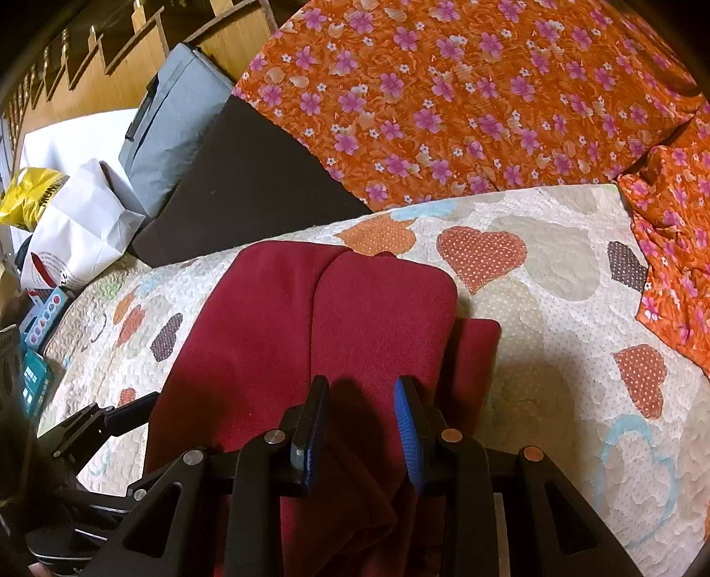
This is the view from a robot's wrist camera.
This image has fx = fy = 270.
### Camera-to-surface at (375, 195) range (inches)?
14.1 inches.

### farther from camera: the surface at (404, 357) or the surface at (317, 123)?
The surface at (317, 123).

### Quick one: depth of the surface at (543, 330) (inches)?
6.3 inches.

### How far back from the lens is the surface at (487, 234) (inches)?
9.4 inches.

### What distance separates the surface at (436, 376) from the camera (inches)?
4.7 inches.

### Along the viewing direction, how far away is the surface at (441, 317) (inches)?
5.2 inches.

